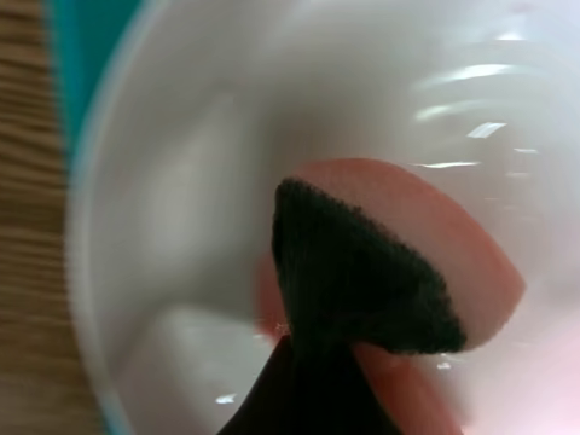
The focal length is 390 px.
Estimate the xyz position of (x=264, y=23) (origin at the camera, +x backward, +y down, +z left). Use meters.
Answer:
(-0.088, -0.044, 0.006)

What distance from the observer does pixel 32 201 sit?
0.114 metres

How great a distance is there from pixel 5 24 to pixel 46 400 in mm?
112

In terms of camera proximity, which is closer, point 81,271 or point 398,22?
point 398,22

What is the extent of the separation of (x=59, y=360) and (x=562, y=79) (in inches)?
6.20

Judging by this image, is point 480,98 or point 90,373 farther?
point 90,373

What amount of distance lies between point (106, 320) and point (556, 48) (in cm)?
12.8

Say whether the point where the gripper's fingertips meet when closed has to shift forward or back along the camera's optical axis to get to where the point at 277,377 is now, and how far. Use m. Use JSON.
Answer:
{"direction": "back", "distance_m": 0.024}

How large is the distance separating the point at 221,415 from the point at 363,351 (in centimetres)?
4.8

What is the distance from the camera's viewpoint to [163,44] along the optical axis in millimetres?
90

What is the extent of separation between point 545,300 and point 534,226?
0.78 inches

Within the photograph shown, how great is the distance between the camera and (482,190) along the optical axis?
0.090 meters

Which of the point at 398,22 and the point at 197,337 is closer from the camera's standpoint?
the point at 398,22

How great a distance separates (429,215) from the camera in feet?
0.299

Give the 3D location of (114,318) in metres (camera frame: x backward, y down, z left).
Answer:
(-0.108, 0.027, 0.047)

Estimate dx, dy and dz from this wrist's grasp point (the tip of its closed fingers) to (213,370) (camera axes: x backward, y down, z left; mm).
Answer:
(-16, 9, 26)

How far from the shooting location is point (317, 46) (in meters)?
0.087

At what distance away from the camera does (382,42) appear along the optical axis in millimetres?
85

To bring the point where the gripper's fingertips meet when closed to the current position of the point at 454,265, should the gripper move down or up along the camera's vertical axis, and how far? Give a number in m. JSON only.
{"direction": "up", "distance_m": 0.023}

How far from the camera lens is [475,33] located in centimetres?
8.2

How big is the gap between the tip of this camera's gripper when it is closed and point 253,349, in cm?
1.9

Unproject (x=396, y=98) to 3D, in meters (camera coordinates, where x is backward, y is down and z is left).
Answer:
(-0.089, -0.027, -0.025)

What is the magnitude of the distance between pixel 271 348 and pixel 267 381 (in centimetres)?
3.6

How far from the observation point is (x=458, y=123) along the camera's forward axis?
3.49 inches

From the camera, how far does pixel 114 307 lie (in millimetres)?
107
